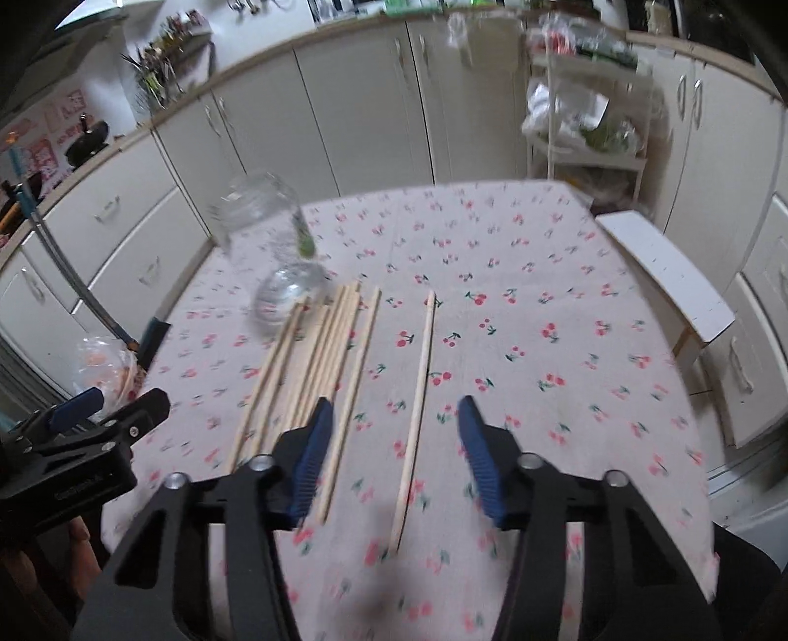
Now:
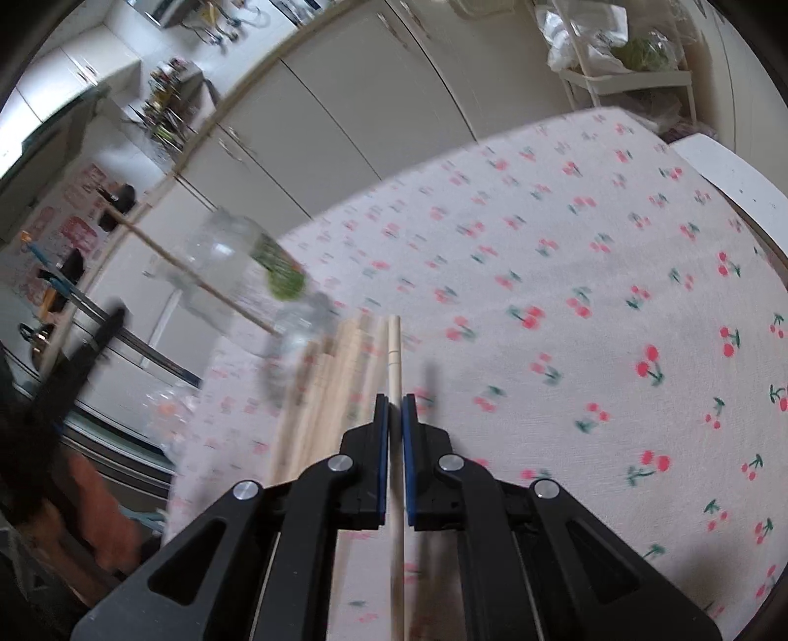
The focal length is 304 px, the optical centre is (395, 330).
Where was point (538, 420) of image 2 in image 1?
[482, 352]
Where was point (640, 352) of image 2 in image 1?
[544, 325]
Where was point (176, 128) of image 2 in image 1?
[165, 80]
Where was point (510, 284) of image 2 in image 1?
[466, 279]
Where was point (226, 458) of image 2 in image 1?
[210, 384]
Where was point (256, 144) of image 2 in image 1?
[238, 121]
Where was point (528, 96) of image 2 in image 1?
[492, 148]
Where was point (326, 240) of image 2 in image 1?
[317, 225]
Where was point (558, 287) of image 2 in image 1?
[496, 285]
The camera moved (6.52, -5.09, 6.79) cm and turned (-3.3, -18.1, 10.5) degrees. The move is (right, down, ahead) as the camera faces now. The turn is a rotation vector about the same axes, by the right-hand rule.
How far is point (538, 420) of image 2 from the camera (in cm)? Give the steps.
Same point in image 1: (482, 352)
Lens distortion: too large to triangulate
Depth ≈ 11.4 cm
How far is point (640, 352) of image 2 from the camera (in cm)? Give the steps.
Same point in image 1: (544, 325)
Lens distortion: too large to triangulate
Depth ≈ 9.9 cm
